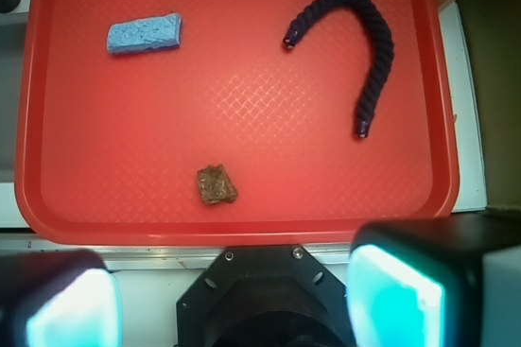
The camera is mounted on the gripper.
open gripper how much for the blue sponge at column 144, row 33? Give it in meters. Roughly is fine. Approximately 0.03 meters
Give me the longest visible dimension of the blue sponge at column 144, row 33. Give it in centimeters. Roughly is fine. Approximately 7 centimeters
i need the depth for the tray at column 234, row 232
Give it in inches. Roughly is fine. Approximately 11 inches
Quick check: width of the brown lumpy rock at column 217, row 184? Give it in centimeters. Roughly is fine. Approximately 3 centimeters
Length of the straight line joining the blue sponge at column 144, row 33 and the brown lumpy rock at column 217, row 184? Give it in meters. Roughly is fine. Approximately 0.16 meters
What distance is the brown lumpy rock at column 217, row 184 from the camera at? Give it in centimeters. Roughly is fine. Approximately 28 centimeters
